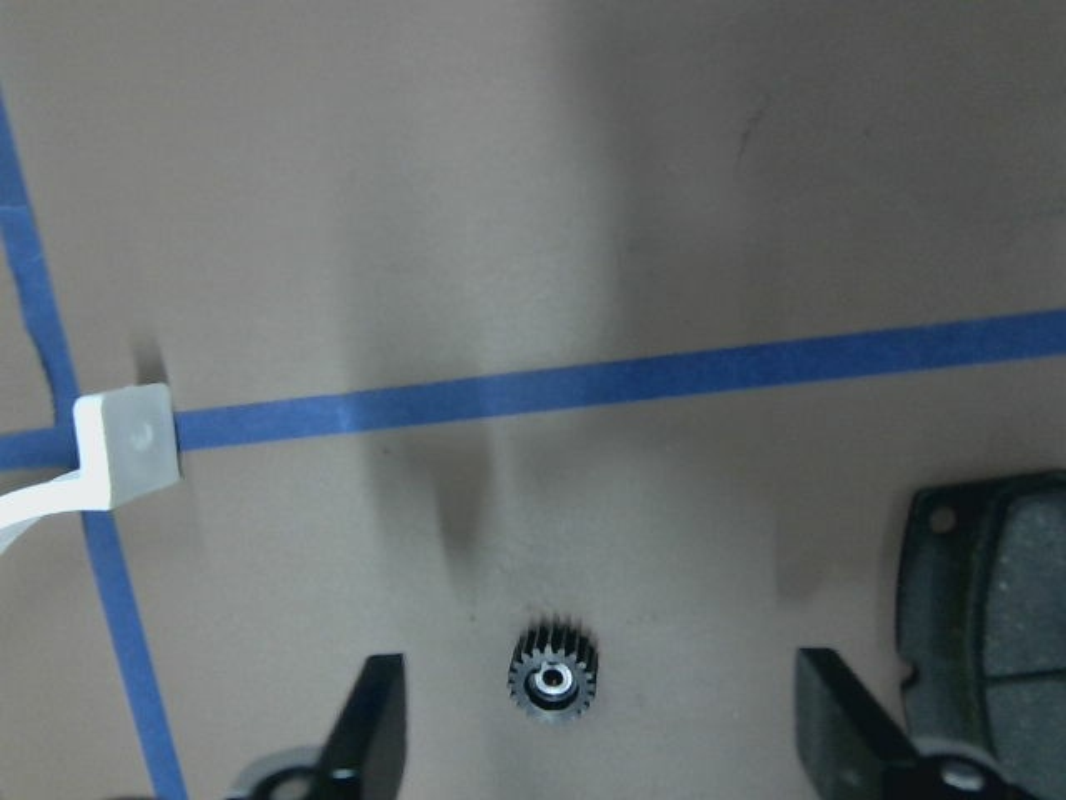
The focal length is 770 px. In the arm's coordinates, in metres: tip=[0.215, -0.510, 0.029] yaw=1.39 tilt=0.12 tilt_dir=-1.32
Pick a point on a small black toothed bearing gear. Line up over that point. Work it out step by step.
Small black toothed bearing gear: at (553, 662)
Spot straight below the gripper: (601, 615)
Error right in the picture ~ -0.012 m
Error up in the picture ~ -0.009 m
Picture right, in the arm's axes = (cos(yaw), sin(yaw)) = (cos(1.39), sin(1.39)) = (0.180, 0.984)
Picture up, in the arm's axes = (-sin(yaw), cos(yaw)) = (-0.984, 0.180)
Move = error right * picture right + error up * picture up = -0.012 * (0.180, 0.984) + (-0.009) * (-0.984, 0.180) = (0.007, -0.013) m
Goal = tip + move = (0.215, -0.510) + (0.007, -0.013) = (0.222, -0.523) m
Length of the move = sqrt(0.007**2 + (-0.013)**2) = 0.015 m
Lined up before moving (within 0.02 m)? 0.015 < 0.02, so yes
